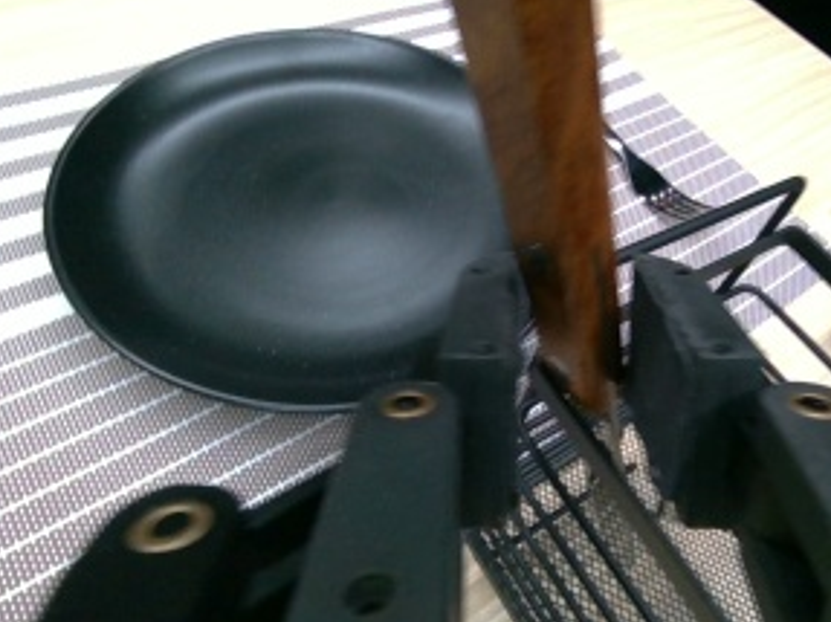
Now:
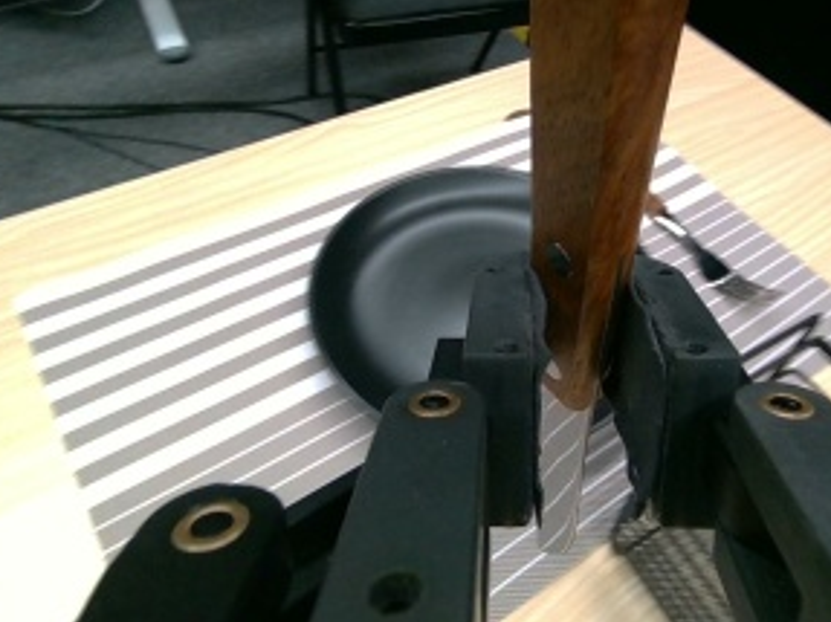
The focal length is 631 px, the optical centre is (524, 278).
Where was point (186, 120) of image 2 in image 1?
hidden
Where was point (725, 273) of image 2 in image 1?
[661, 187]
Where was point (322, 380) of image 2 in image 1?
[71, 299]
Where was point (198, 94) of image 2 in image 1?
hidden
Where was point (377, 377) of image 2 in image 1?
[149, 296]
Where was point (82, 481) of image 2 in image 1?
out of view
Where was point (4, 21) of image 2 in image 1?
out of view
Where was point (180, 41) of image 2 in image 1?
out of view
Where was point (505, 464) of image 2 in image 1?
on the gripper
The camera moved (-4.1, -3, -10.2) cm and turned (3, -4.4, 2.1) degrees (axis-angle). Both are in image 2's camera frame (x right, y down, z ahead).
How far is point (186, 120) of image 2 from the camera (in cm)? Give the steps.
Same point in image 1: hidden, so can't triangulate
Depth by eye ≈ 140.0 cm
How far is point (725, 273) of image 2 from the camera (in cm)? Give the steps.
Same point in image 1: (661, 187)
Lens distortion: small
Corrected for the turn = (661, 187) rotated by (-3, 4.4, -2.1) degrees = (709, 213)
Shift in y = 213 - 273 = -60 px
Pixels from centre = 213 - 278 = -65 px
Depth = (focal length * move down - pixels from centre * move ahead) / shift = (631 * (-3) - (-65) * (-10.2)) / (-60) = (-1893 - 663) / (-60) = -2556 / (-60) = 42.6 cm
